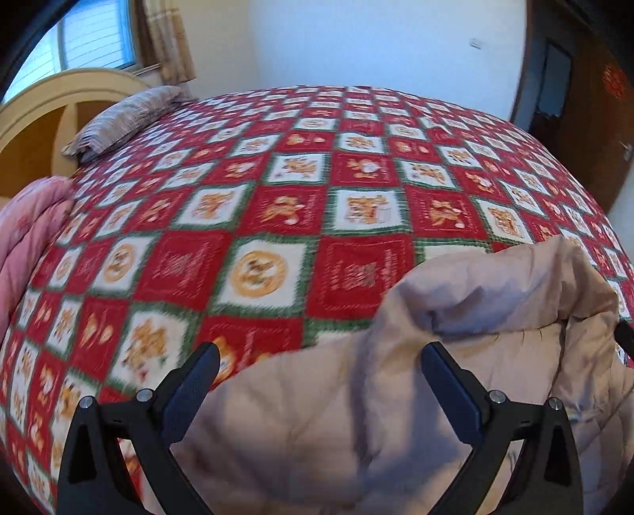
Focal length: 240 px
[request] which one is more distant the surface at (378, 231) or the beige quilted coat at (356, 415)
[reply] The surface at (378, 231)
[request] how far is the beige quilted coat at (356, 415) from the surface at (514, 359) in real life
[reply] Around 12.5 cm
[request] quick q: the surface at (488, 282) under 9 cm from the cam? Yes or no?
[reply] No
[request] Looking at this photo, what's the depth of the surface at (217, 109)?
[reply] Around 64.3 cm
